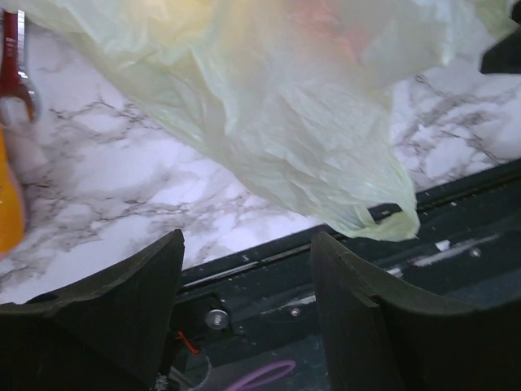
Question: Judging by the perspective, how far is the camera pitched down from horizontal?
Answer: 72 deg

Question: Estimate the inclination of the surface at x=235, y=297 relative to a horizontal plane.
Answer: 2 deg

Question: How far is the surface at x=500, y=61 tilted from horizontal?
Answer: 52 deg

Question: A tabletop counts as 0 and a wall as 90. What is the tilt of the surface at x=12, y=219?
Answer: 68 deg

